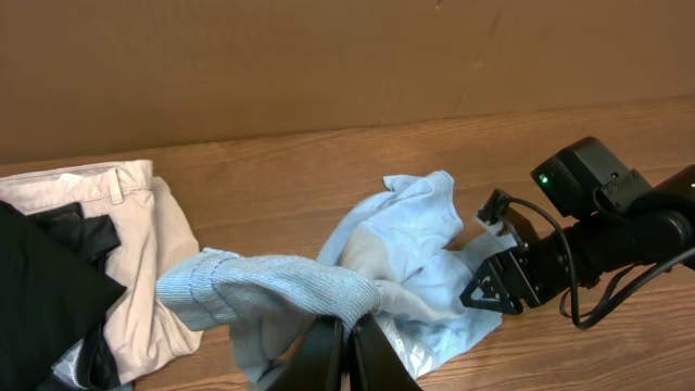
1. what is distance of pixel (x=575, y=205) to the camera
0.353 metres.
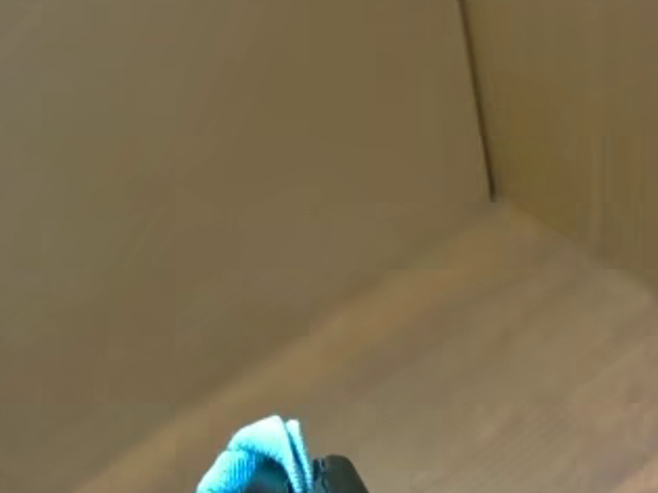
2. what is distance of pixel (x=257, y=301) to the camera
0.791 metres.
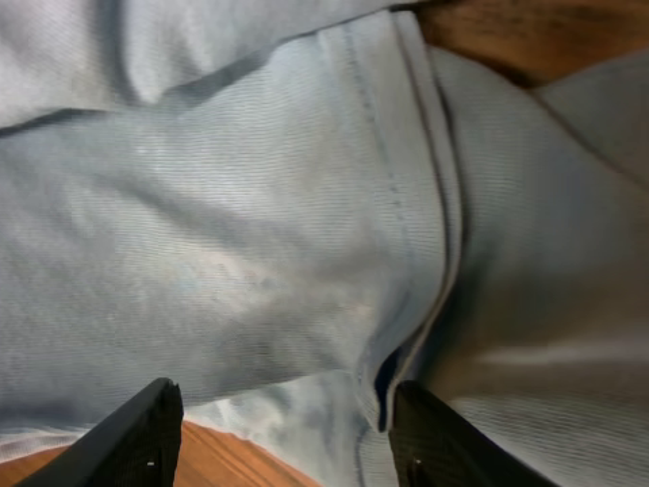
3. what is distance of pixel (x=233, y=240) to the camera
0.107 metres.
